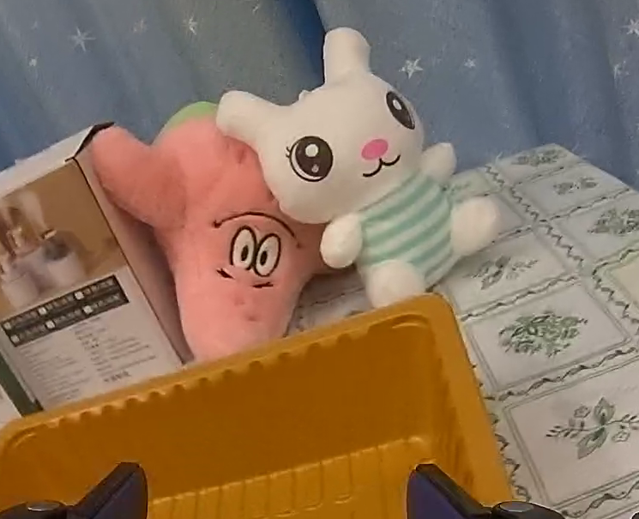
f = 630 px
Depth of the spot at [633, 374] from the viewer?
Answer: about 30.2 centimetres
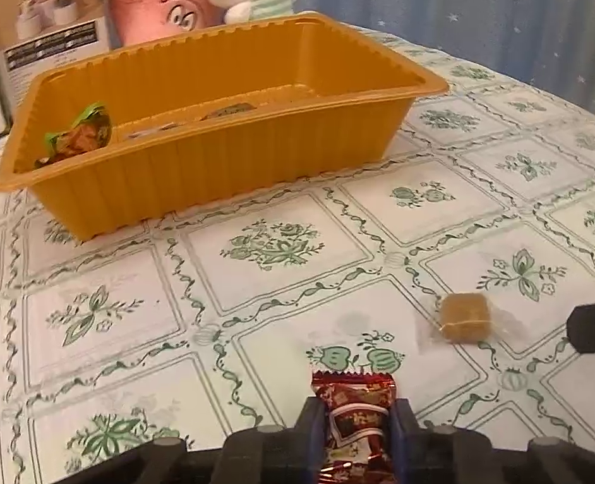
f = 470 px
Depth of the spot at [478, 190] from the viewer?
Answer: about 28.7 centimetres
